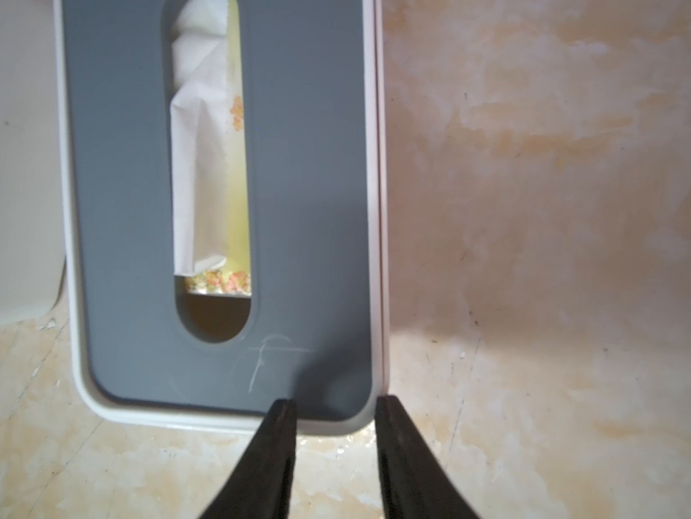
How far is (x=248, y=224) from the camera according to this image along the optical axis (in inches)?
3.64

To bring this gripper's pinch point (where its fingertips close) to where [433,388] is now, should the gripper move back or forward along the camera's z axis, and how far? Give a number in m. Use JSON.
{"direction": "forward", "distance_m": 0.060}

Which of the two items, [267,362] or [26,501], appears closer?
[267,362]

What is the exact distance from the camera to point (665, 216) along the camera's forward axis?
5.56 inches

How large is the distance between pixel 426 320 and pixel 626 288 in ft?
0.303

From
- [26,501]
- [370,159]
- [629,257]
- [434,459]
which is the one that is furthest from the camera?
[26,501]

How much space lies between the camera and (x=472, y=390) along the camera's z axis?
15.3 cm

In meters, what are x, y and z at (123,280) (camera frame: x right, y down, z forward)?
(-0.077, 0.007, 0.097)

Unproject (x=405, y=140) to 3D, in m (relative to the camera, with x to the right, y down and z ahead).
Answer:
(0.031, -0.057, 0.152)

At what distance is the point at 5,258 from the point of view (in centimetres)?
14.2

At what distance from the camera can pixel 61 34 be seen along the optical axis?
0.305ft

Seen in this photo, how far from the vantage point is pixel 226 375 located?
95 mm

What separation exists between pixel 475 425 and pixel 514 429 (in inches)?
0.72

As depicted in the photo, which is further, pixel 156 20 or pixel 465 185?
pixel 465 185

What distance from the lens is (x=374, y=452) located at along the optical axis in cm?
16.0

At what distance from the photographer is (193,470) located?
17.1 cm

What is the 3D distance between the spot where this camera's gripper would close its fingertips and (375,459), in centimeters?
8.5

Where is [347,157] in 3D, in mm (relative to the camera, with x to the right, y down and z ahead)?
(0, -30, 92)

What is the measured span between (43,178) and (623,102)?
29.6 centimetres

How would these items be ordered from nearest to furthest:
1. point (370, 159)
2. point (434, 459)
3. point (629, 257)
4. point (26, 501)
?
1. point (434, 459)
2. point (370, 159)
3. point (629, 257)
4. point (26, 501)

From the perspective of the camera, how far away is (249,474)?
0.063 meters

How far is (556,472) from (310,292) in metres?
0.156

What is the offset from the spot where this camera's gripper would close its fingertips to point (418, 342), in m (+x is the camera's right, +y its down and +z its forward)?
(0.042, -0.009, 0.059)

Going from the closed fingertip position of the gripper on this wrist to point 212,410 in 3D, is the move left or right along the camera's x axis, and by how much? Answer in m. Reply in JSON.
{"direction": "left", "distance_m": 0.041}

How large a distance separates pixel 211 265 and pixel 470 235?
0.399 ft

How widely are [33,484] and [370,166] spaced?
28.6 cm
